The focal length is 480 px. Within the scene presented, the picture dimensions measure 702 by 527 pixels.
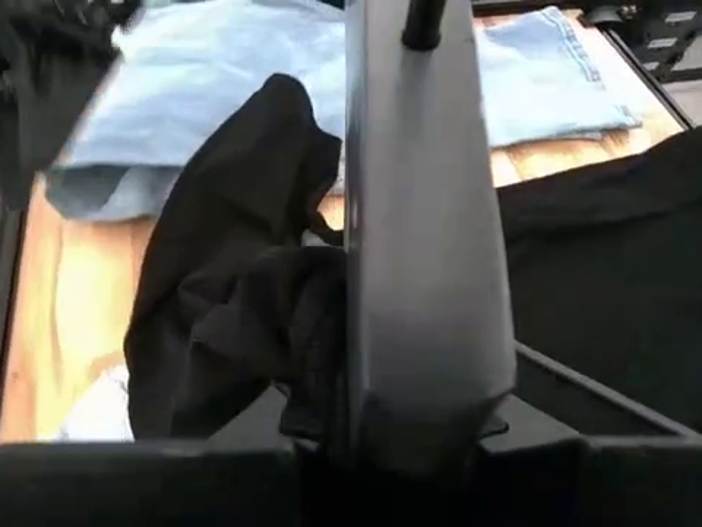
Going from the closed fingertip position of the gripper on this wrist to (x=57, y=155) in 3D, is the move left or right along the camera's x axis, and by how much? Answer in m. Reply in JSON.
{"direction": "left", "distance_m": 0.166}

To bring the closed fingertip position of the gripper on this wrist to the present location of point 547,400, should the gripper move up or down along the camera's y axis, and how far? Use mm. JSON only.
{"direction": "down", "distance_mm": 87}

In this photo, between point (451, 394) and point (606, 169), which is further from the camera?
point (606, 169)

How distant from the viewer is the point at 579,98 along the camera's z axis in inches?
22.60

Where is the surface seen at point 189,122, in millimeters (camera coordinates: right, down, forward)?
(-154, -134, 444)

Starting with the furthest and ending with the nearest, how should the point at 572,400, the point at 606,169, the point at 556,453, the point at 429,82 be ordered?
the point at 606,169
the point at 572,400
the point at 429,82
the point at 556,453

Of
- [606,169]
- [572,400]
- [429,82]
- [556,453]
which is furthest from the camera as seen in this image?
[606,169]

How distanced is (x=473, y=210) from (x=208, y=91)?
0.463 metres

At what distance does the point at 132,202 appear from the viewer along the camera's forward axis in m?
0.434

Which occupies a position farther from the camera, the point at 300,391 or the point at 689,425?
the point at 689,425

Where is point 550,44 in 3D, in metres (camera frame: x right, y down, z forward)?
(0.260, -0.286, 0.633)

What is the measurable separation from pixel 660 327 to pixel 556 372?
118 millimetres

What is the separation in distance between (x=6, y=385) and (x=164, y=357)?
129 mm

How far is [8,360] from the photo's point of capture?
37.1cm

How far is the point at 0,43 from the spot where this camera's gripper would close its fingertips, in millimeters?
284

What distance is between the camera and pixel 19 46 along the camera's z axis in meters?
0.239

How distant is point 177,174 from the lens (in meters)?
0.444

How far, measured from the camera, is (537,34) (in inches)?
25.37

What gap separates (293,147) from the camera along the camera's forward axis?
465mm

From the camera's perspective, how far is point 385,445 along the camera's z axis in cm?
5.7

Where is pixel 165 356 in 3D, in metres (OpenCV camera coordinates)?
(-0.149, 0.075, 0.371)

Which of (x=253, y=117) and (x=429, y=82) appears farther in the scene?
(x=253, y=117)

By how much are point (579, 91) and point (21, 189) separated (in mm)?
587

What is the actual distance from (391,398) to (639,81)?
2.320 ft

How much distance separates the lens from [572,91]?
58.2cm

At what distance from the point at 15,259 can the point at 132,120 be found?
0.554 feet

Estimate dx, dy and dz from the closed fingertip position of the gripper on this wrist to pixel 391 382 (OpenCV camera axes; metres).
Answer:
(0.000, -0.007, -0.055)
